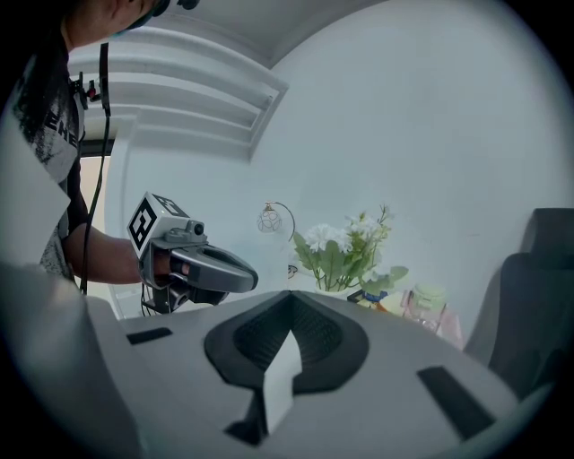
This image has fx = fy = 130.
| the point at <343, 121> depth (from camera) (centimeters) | 48.7 |
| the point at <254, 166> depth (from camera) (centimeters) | 104.1 |
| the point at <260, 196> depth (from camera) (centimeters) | 98.8 |
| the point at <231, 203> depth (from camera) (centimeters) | 101.6 |
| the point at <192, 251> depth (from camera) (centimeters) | 14.2 |
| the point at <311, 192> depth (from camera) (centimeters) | 65.2 |
